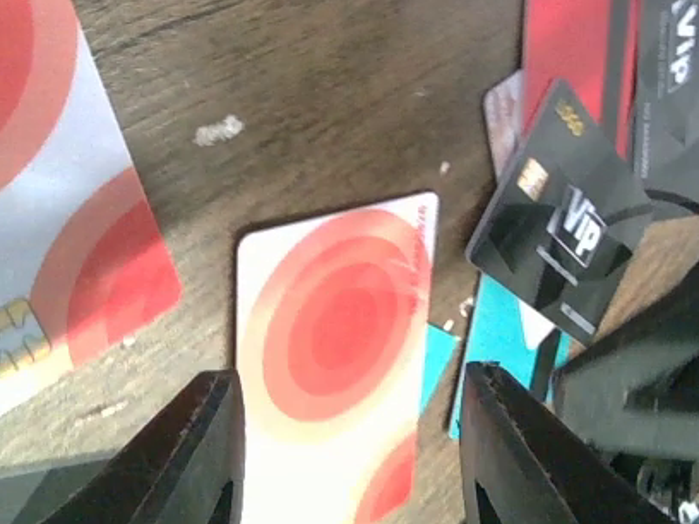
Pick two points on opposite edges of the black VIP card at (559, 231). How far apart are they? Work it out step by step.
Actual size ≈ 5.5 cm
Edge pixels: (525, 301), (606, 137)
Size in pixels = sqrt((606 - 525)^2 + (301 - 137)^2) = 183 px
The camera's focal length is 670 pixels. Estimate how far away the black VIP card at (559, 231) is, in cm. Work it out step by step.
Depth = focal length * actual size / size in pixels = 670 * 5.5 / 183 = 20.1 cm
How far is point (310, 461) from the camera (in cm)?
15.3
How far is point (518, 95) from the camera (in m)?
0.167
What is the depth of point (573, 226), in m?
0.200
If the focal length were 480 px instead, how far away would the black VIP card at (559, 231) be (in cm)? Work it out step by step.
Depth = focal length * actual size / size in pixels = 480 * 5.5 / 183 = 14.4 cm
